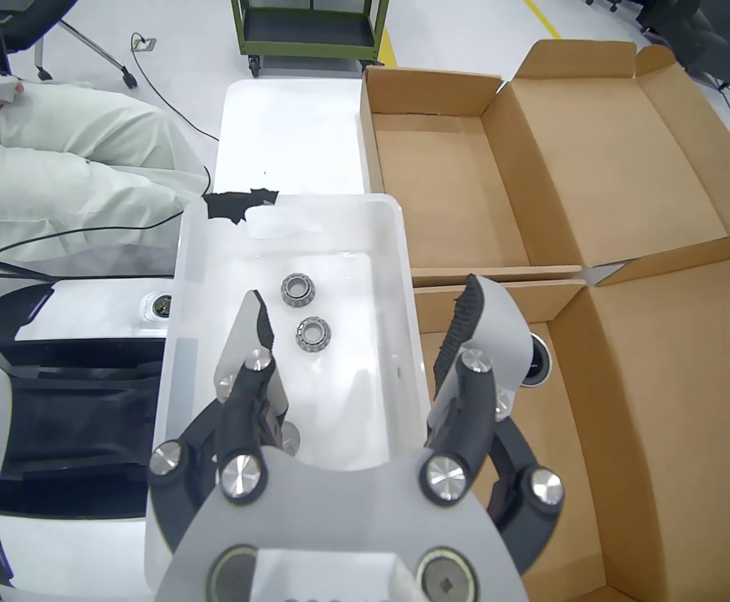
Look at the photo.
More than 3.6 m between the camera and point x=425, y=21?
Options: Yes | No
No

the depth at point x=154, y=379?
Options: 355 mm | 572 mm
572 mm

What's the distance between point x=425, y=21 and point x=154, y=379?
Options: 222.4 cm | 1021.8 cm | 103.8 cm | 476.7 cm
222.4 cm

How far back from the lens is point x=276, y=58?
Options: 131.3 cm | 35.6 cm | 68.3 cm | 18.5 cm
131.3 cm

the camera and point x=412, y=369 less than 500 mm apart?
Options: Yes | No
Yes

